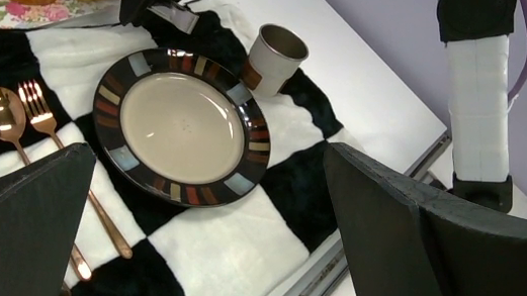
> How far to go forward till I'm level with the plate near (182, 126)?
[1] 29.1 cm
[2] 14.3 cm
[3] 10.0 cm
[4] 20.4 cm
[4]
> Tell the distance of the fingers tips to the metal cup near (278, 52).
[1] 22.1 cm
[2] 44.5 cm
[2]
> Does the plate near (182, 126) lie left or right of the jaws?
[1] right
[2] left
[2]
